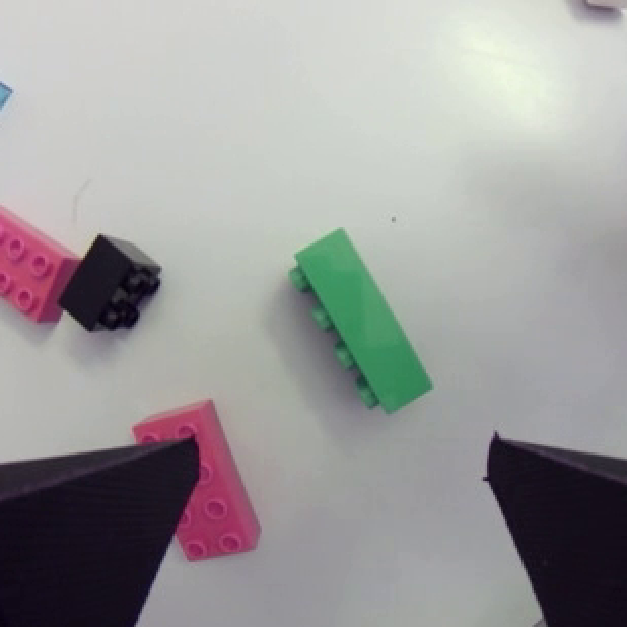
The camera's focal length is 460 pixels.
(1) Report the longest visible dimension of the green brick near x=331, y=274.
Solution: 6.1 centimetres
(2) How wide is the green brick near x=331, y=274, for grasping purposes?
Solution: 1.9 centimetres
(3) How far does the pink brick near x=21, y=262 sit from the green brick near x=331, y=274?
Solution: 13.2 centimetres
